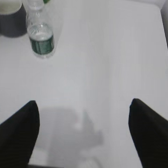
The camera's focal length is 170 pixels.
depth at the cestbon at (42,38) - 16 inches
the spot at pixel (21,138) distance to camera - 4 inches
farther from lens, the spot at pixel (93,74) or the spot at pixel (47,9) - the spot at pixel (47,9)
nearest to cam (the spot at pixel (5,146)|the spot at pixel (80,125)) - the spot at pixel (5,146)
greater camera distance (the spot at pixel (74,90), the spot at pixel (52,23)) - the spot at pixel (52,23)
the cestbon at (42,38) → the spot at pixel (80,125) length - 9 inches
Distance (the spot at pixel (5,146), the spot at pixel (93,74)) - 16 inches
